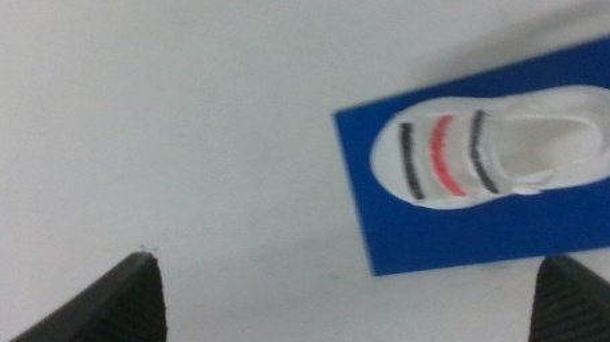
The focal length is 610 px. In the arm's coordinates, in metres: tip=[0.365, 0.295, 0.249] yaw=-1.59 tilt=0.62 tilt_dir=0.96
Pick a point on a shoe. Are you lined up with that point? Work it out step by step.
Shoe: at (467, 152)
Where the gripper would land if lowered straight down: (549, 196)
Offset right in the image ≈ -0.037 m
Offset up in the image ≈ 0.022 m
Image right, in the arm's axes = (cos(yaw), sin(yaw)) = (cos(-1.59), sin(-1.59)) = (-0.019, -1.000)
Image up, in the arm's axes = (-sin(yaw), cos(yaw)) = (1.000, -0.019)
Move = offset right * image right + offset up * image up = -0.037 * (-0.019, -1.000) + 0.022 * (1.000, -0.019) = (0.023, 0.037) m
Goal = tip + move = (0.365, 0.295) + (0.023, 0.037) = (0.388, 0.332) m
Distance to move = sqrt(0.023^2 + 0.037^2) = 0.044 m
Lined up (within 0.02 m)? 0.044 >= 0.02, so no
